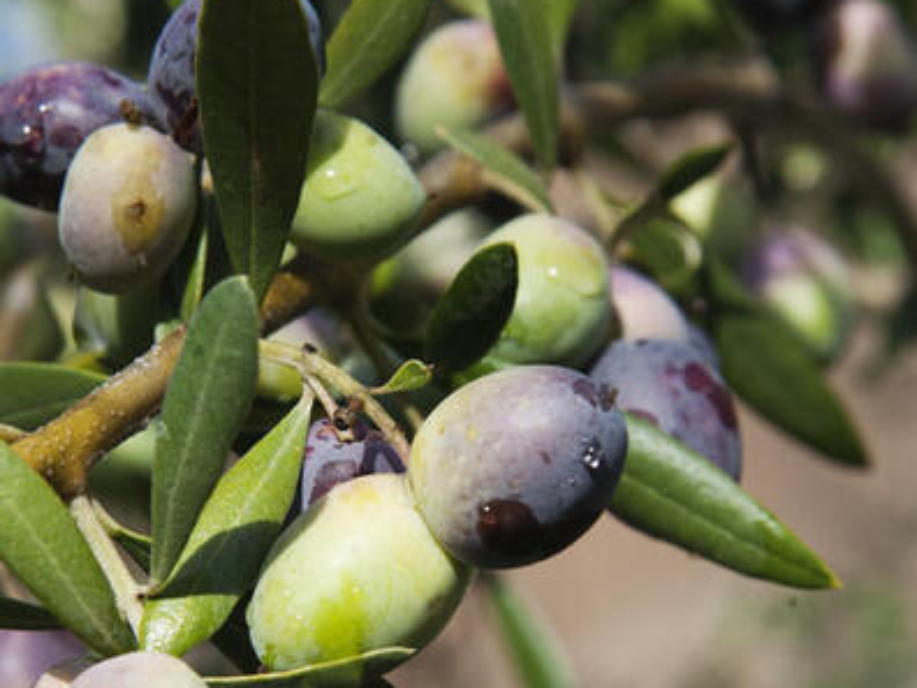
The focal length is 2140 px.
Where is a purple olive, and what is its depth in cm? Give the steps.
Pixel: (517, 464)
Endpoints: (427, 524), (614, 404)
Span in pixels = √((614 − 427)² + (524 − 404)²) = 222 px
True span ≈ 2.2 cm
Depth = focal length × true span / span in pixels = 2140 × 2.2 / 222 = 21.2 cm
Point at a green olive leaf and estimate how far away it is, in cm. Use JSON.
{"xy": [253, 107], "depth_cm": 21.7}
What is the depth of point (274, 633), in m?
0.213
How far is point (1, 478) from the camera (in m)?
0.209
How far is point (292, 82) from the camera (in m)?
0.215
